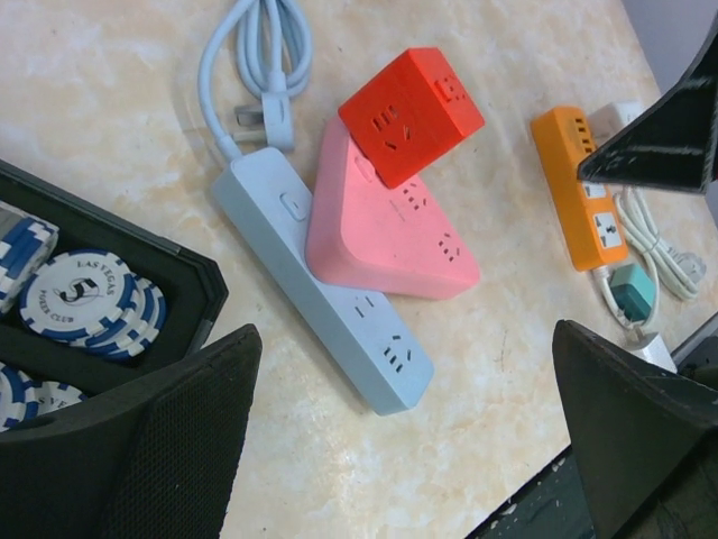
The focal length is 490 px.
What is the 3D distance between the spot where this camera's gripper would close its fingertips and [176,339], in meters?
0.114

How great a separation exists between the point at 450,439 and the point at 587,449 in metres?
0.229

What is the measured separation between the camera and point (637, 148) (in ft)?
0.936

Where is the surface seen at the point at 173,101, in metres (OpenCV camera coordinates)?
(-0.110, -0.100, 0.300)

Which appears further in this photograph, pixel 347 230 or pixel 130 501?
pixel 347 230

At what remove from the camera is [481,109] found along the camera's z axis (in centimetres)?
43.8

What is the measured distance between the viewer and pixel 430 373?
305 mm

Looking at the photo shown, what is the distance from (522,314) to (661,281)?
0.238 m

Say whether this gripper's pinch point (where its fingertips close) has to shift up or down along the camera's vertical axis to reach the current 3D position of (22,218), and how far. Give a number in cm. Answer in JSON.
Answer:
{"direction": "up", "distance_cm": 3.8}

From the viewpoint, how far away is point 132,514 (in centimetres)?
8.0

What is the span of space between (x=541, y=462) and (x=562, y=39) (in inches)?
18.38

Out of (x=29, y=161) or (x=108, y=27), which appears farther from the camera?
(x=108, y=27)

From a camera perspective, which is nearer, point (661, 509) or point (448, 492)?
point (661, 509)

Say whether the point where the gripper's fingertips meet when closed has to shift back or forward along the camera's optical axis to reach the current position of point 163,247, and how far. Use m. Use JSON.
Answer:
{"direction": "forward", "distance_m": 0.073}

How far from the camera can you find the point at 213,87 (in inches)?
12.44

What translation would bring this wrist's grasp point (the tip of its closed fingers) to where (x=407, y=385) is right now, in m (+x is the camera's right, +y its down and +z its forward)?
(0.014, 0.049, 0.138)

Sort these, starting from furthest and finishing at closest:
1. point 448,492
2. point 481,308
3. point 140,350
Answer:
point 481,308 → point 448,492 → point 140,350

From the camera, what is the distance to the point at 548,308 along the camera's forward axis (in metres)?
0.415

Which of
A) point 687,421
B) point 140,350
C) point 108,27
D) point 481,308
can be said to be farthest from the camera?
point 481,308

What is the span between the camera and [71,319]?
197 mm

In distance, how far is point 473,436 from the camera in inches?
13.50

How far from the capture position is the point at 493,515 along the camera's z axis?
0.335 m

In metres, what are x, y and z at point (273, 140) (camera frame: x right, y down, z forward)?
(-0.051, -0.077, 0.299)

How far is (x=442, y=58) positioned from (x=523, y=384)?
25.2 cm

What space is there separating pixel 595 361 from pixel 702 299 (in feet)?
1.904

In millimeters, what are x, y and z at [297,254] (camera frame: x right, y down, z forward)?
(-33, -8, 271)

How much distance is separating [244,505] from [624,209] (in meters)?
0.433
